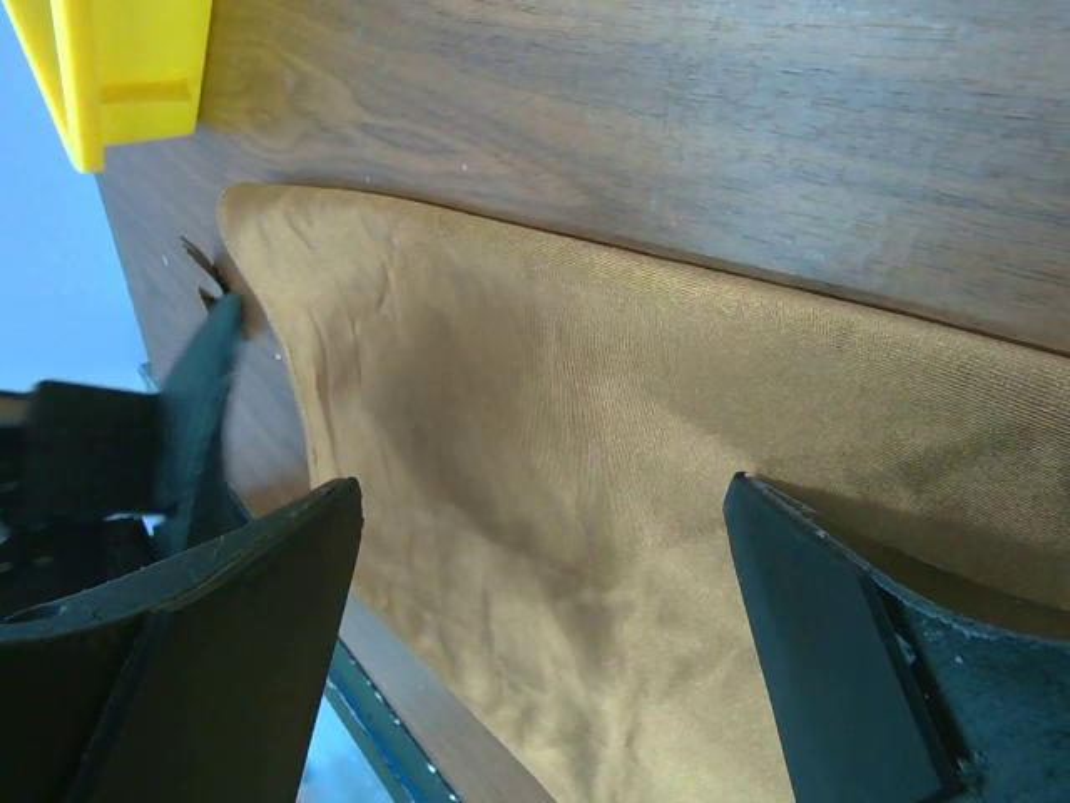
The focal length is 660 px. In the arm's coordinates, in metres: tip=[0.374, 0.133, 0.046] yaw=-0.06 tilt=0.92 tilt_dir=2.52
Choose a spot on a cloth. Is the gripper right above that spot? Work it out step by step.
Cloth: pixel (544, 402)
Spot straight below the gripper: (647, 441)
Error right in the image ≈ -0.041 m
Error up in the image ≈ -0.003 m
Image right, in the arm's axes = (cos(yaw), sin(yaw)) = (cos(-0.06), sin(-0.06)) = (0.998, -0.060)
Image up, in the arm's axes = (-sin(yaw), cos(yaw)) = (0.060, 0.998)
Move = error right × image right + error up × image up = -0.041 × (0.998, -0.060) + (-0.003) × (0.060, 0.998) = (-0.041, -0.001) m
New position = tip + move = (0.374, 0.133) + (-0.041, -0.001) = (0.333, 0.132) m
Distance to move = √((-0.041)² + (-0.001)²) = 0.041 m
Lined up (within 0.02 m)? 0.041 ≥ 0.02, so no
